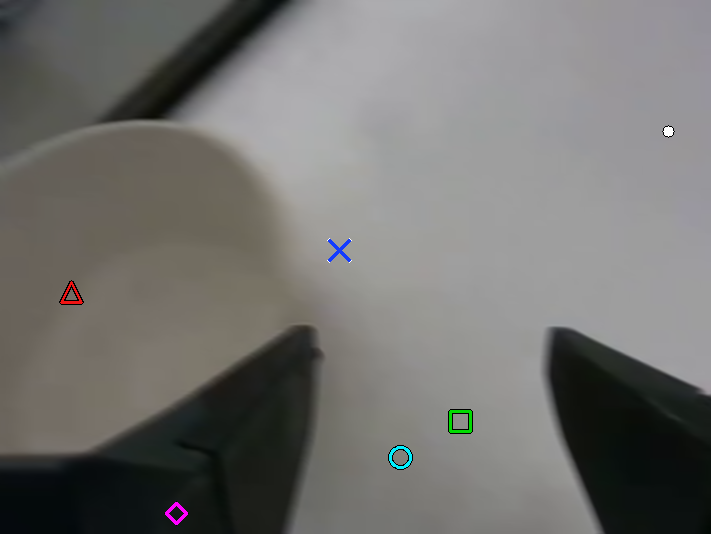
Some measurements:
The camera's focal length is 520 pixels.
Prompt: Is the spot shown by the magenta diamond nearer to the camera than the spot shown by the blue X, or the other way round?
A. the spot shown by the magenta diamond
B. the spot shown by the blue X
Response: A. the spot shown by the magenta diamond

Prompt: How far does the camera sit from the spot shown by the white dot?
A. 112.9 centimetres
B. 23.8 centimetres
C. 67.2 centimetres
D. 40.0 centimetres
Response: B. 23.8 centimetres

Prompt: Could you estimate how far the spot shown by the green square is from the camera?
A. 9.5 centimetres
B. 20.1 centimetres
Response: B. 20.1 centimetres

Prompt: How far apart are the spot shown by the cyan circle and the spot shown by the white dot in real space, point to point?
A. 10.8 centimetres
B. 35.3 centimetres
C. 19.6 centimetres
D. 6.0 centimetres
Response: C. 19.6 centimetres

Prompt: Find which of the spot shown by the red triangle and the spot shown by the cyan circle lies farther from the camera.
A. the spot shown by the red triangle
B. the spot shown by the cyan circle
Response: A. the spot shown by the red triangle

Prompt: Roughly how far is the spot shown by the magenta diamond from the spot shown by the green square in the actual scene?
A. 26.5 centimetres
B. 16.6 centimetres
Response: B. 16.6 centimetres

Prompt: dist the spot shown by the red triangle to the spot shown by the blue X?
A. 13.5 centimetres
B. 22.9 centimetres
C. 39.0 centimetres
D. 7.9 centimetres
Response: A. 13.5 centimetres

